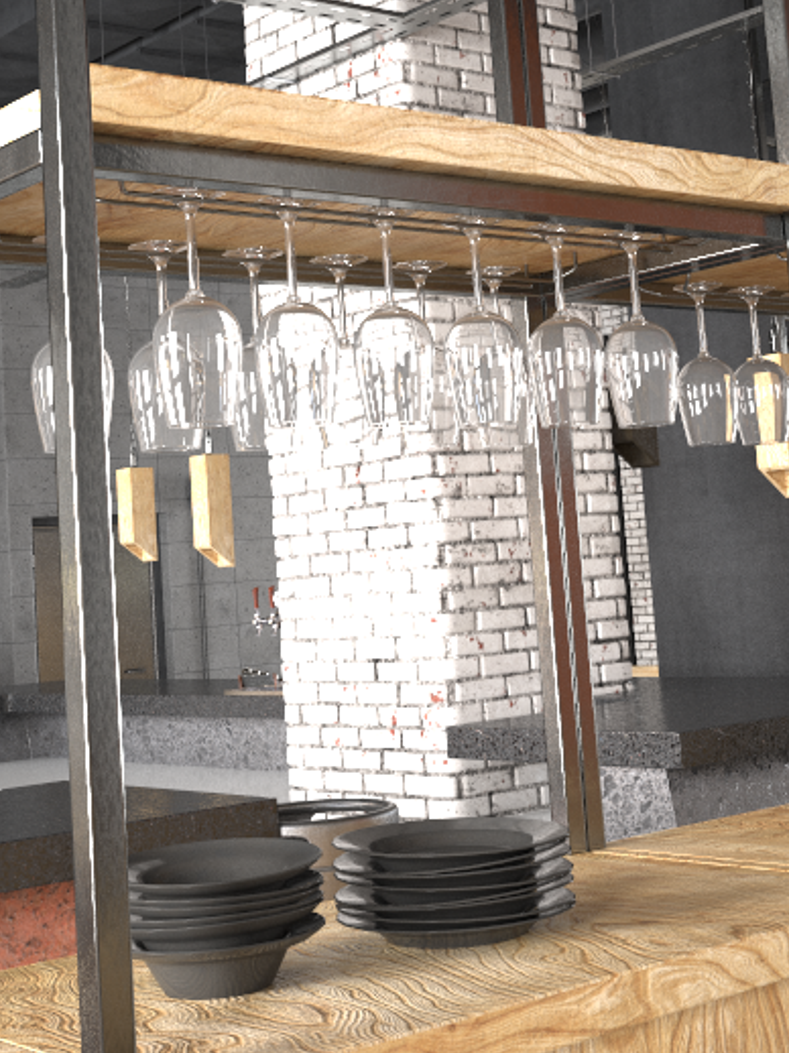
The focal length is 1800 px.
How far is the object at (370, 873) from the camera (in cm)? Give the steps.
Edges: (335, 867), (569, 852)
Physical size ≈ 30.0 cm
Size in pixels = √((569 − 335)² + (867 − 852)²) = 234 px
Distance from the camera = focal length × physical size / size in pixels = 1800 × 30.0 / 234 = 230.8 cm
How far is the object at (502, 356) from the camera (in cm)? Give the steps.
Edges: (484, 267), (507, 449)
Physical size ≈ 27.6 cm
Size in pixels = √((507 − 484)² + (449 − 267)²) = 183 px
Distance from the camera = focal length × physical size / size in pixels = 1800 × 27.6 / 183 = 271.5 cm
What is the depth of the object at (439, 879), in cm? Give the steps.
Edges: (337, 876), (571, 864)
Physical size ≈ 30.0 cm
Size in pixels = √((571 − 337)² + (876 − 864)²) = 234 px
Distance from the camera = focal length × physical size / size in pixels = 1800 × 30.0 / 234 = 230.8 cm
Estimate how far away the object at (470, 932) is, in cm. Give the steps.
Edges: (336, 920), (569, 908)
Physical size ≈ 29.7 cm
Size in pixels = √((569 − 336)² + (920 − 908)²) = 233 px
Distance from the camera = focal length × physical size / size in pixels = 1800 × 29.7 / 233 = 229.4 cm
